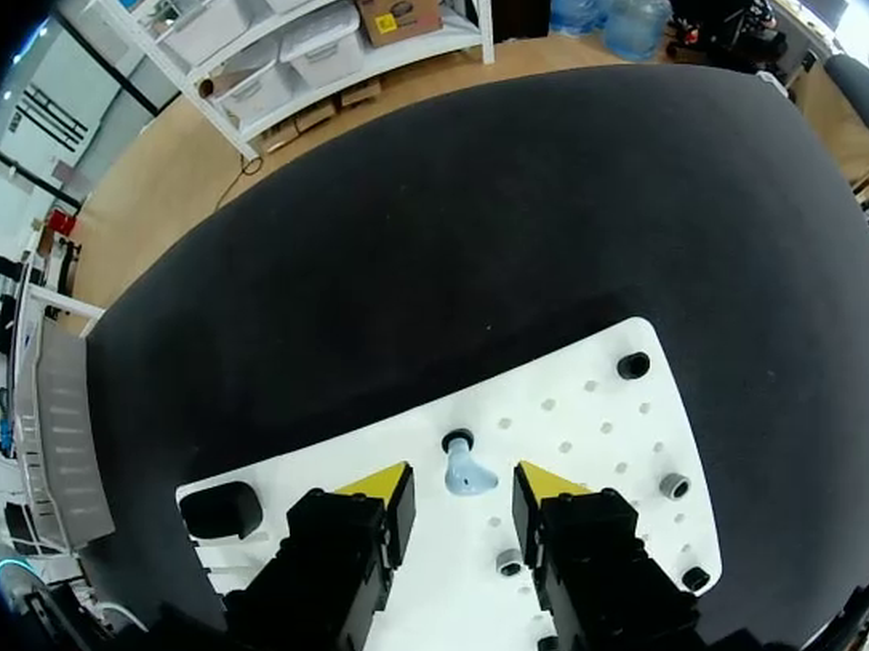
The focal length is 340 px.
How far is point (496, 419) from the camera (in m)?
0.138
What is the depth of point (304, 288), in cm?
16.4
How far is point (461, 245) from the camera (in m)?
0.160
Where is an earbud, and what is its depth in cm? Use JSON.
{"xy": [468, 477], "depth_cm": 10.4}
